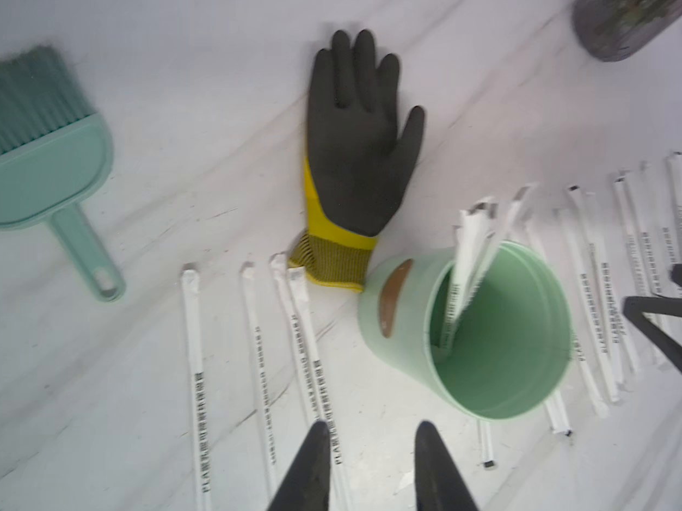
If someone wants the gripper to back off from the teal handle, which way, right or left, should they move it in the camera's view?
right
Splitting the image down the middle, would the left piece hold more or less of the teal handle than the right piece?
more
